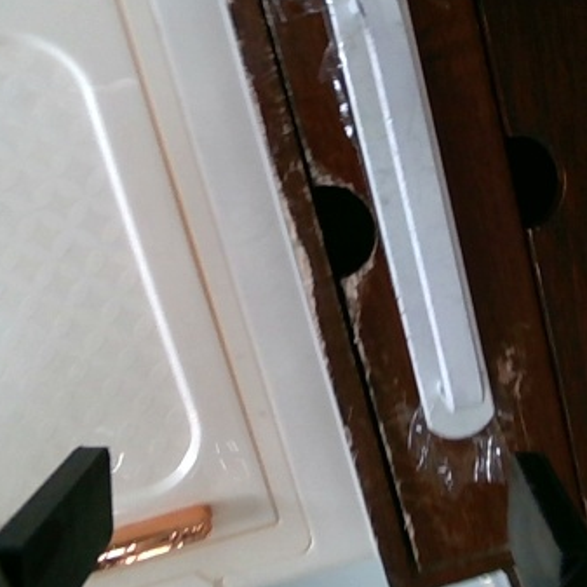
The vertical component of the long white bar handle at pixel (403, 183)'s offset from the gripper axis, in the wrist image, is 47 mm up.
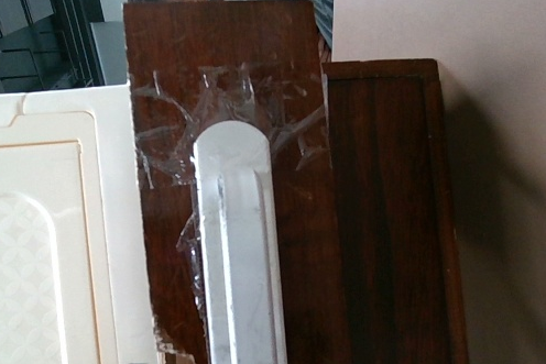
The vertical component of the handle at pixel (241, 282)'s offset from the gripper axis, in the wrist image, is 36 mm up.
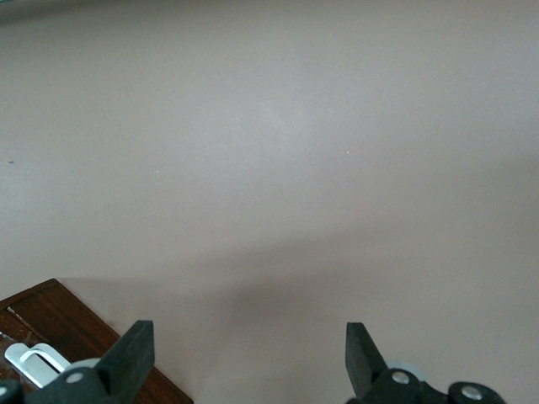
The vertical component of the handle at pixel (38, 362)'s offset from the gripper axis, in the wrist image, is 200 mm down.
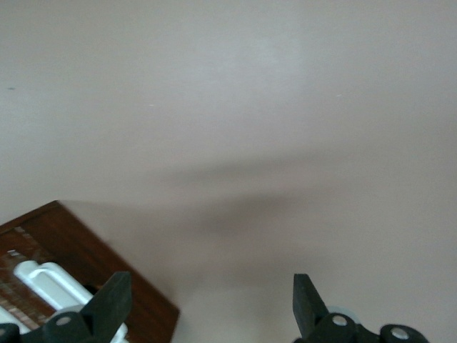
The vertical component of the handle at pixel (46, 279)'s offset from the gripper axis, in the wrist image, is 140 mm down.
